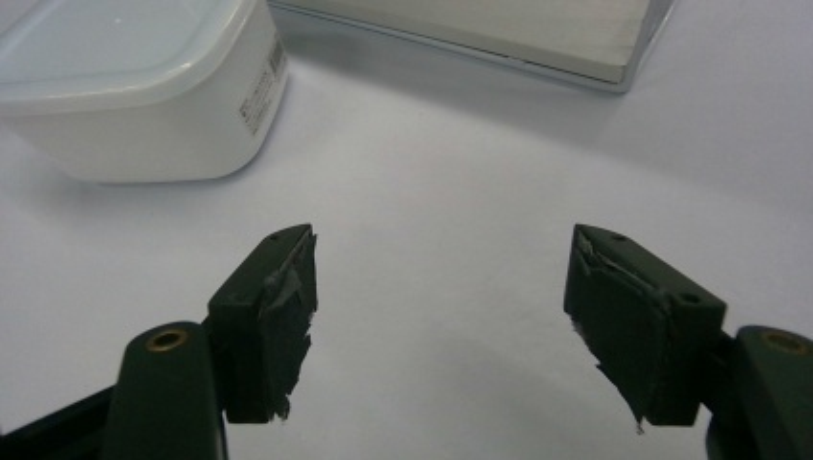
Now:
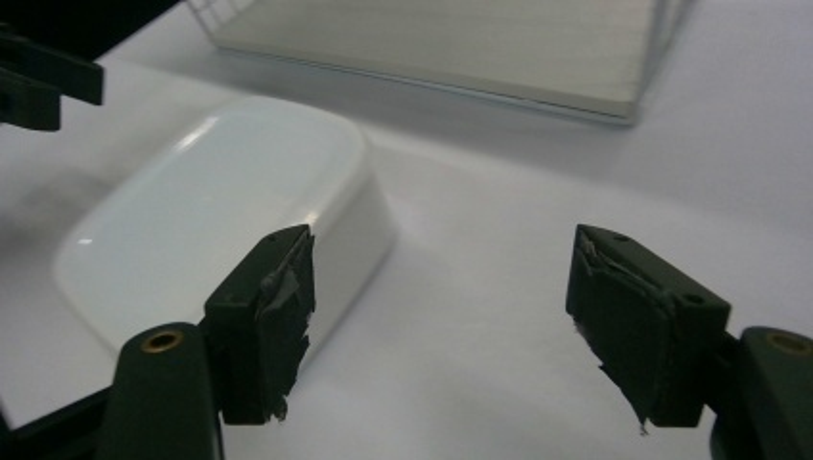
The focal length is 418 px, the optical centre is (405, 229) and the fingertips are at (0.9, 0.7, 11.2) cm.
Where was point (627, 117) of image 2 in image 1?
[618, 83]
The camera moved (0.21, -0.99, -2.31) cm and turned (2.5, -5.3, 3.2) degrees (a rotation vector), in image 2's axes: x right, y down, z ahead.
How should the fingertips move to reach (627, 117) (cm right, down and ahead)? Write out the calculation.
Same point in image 1: (618, 83)
Lens distortion: small
Without the rotation = (618, 83) rotated by (-2.5, 5.3, -3.2) degrees = (657, 83)
Shift in y = 83 - 117 = -34 px
Pixels from centre = 83 - 229 = -146 px
Depth = (focal length × move down - pixels from centre × move ahead) / shift = (418 × (-0.99) - (-146) × (-2.31)) / (-34) = (-413.82 - 337.26) / (-34) = -751.08 / (-34) = 22.1 cm
Right of the camera = (x - centre x) × depth / focal length = (627 - 405) × 22.1 / 418 = 11.7 cm
Down from the camera = (y - centre y) × depth / focal length = (117 - 229) × 22.1 / 418 = -5.9 cm
From the fingertips = (right, down, depth) - fingertips = (11.7, -5.9, 22.1) - (0.9, 0.7, 11.2) = (10.8, -6.6, 10.9) cm
Is that point where the fingertips would close? no
